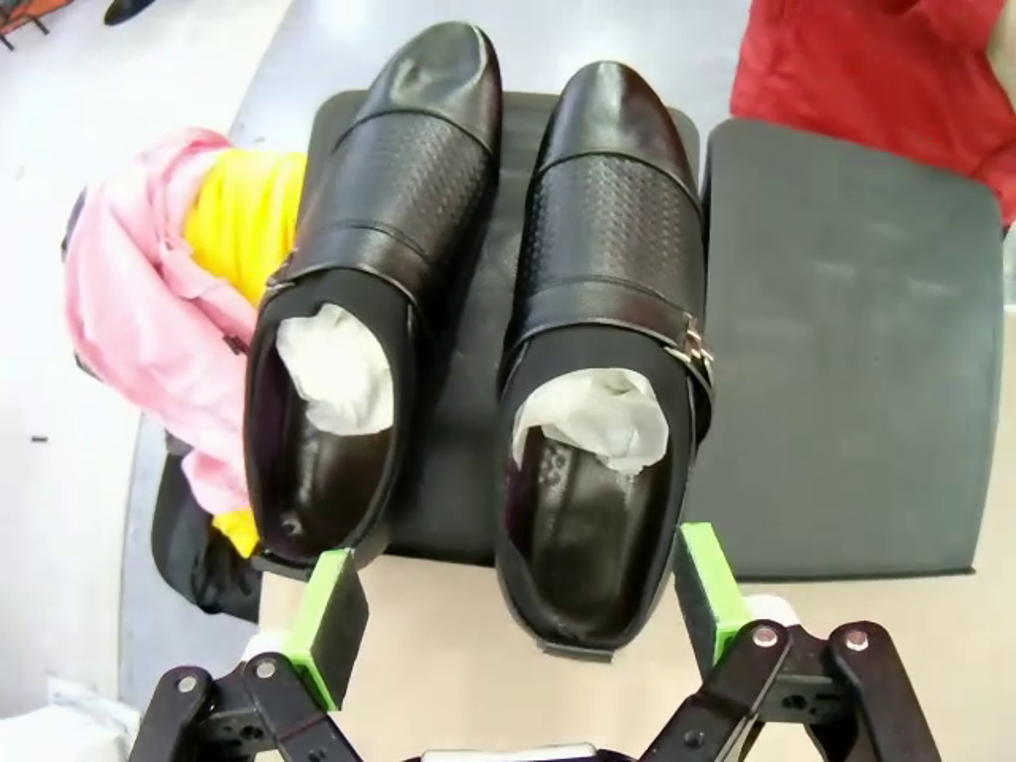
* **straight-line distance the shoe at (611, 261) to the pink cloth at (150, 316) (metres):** 0.609
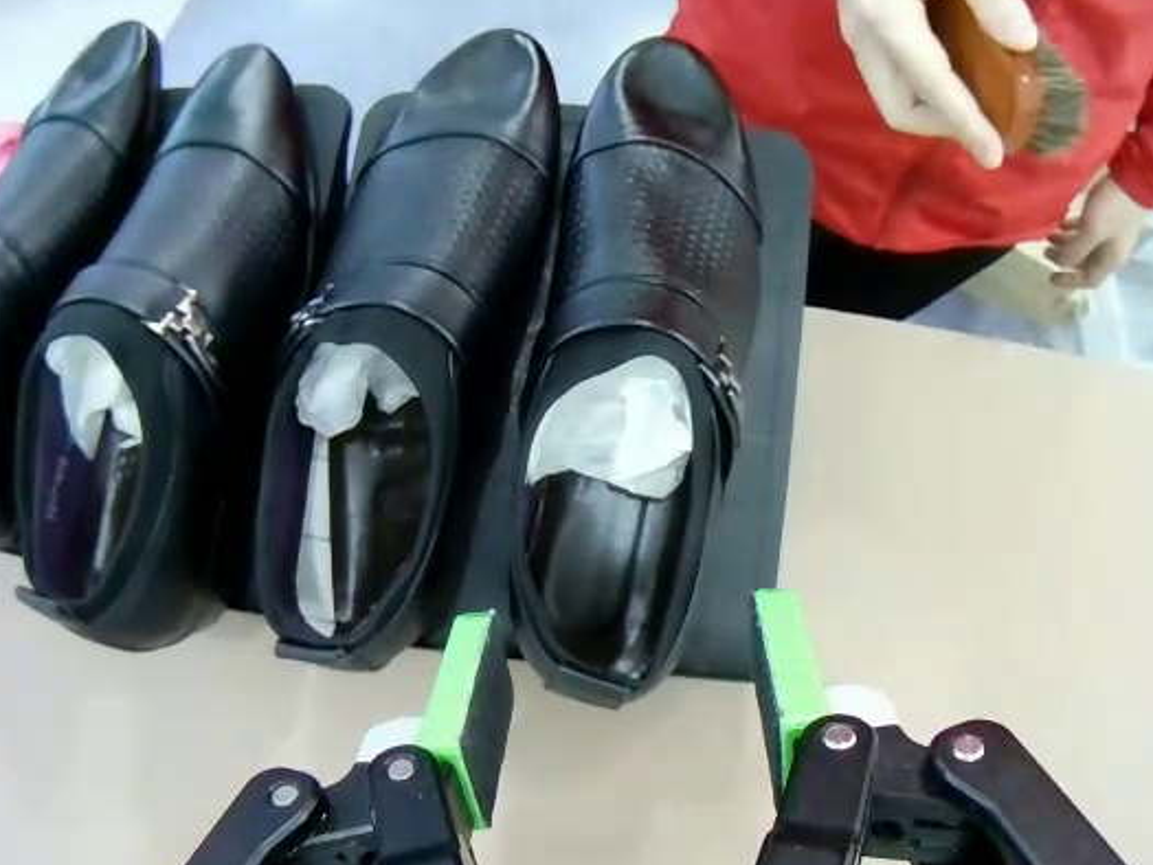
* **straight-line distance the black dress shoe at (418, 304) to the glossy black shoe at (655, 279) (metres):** 0.082
